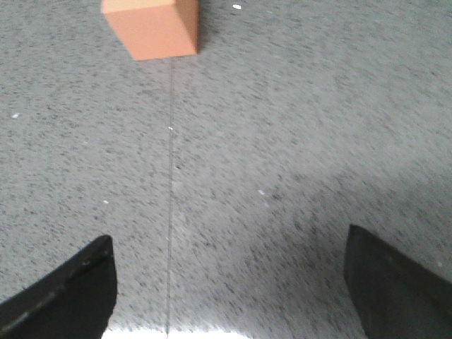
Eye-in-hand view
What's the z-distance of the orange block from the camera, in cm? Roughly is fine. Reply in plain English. Its depth is about 29 cm.
